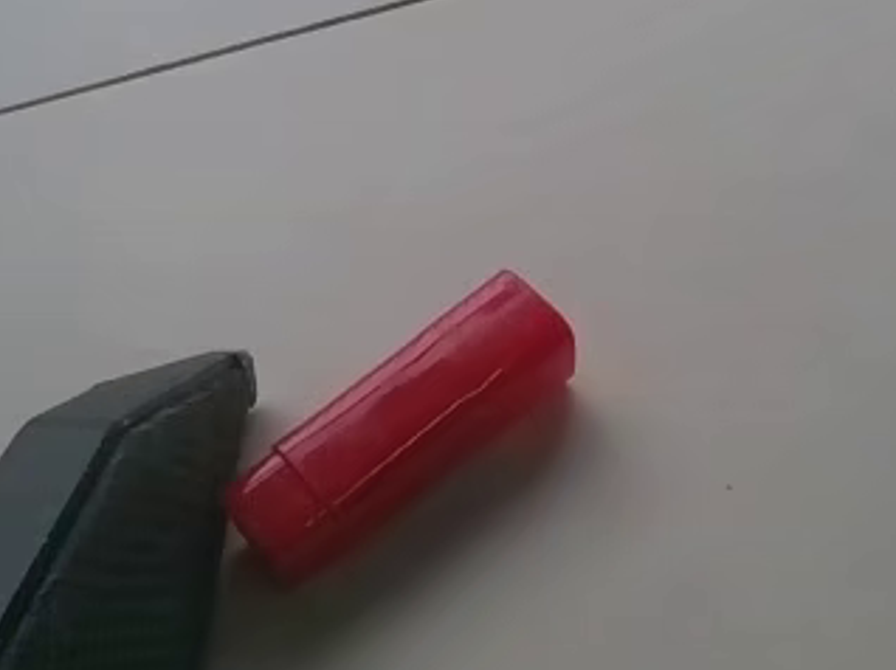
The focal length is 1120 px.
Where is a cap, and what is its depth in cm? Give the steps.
Position in the image: (407, 420)
Edge pixels: (255, 549), (561, 314)
Apparent size = sqrt((561 - 255)^2 + (549 - 314)^2) = 386 px
Actual size: about 3.3 cm
Distance = focal length * actual size / apparent size = 1120 * 3.3 / 386 = 9.6 cm
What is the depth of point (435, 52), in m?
0.131
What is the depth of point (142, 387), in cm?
8.4
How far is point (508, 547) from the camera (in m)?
0.098
